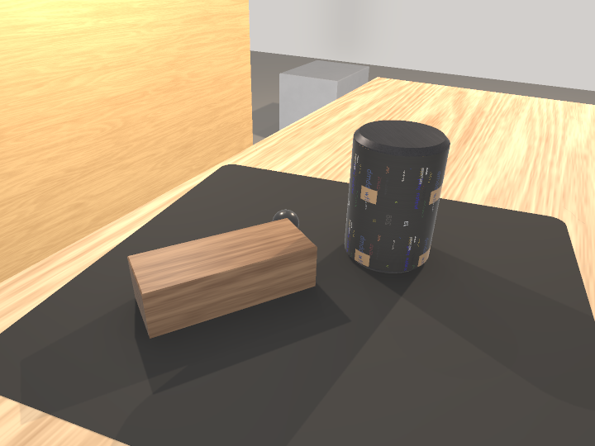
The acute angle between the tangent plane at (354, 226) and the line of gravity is 0 degrees.
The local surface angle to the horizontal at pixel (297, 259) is 90 degrees.
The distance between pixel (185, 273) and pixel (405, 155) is 17.4cm.
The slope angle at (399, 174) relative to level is 90 degrees.
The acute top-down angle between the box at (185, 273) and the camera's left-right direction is 28 degrees.
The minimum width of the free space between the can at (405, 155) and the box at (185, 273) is 4.5cm.
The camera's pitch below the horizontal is 30 degrees.
